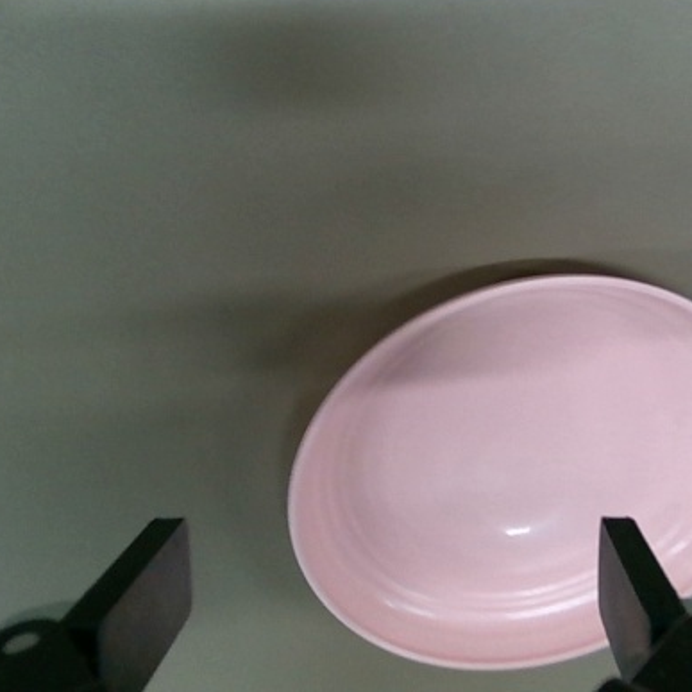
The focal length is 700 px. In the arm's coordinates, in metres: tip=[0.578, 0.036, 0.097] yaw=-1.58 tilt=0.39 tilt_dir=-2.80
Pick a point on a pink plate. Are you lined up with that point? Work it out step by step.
Pink plate: at (539, 406)
Where the gripper would land: (373, 344)
Gap right in the image: about 0.065 m
Gap up in the image: about -0.047 m
Image right, in the arm's axes = (cos(yaw), sin(yaw)) = (cos(-1.58), sin(-1.58)) = (-0.009, -1.000)
Image up, in the arm's axes = (-sin(yaw), cos(yaw)) = (1.000, -0.009)
Move = gap right * image right + gap up * image up = 0.065 * (-0.009, -1.000) + (-0.047) * (1.000, -0.009) = (-0.048, -0.065) m
New position = tip + move = (0.578, 0.036) + (-0.048, -0.065) = (0.530, -0.029) m
Length of the move = sqrt((-0.048)^2 + (-0.065)^2) = 0.081 m
Lined up (within 0.02 m)? 0.081 >= 0.02, so no
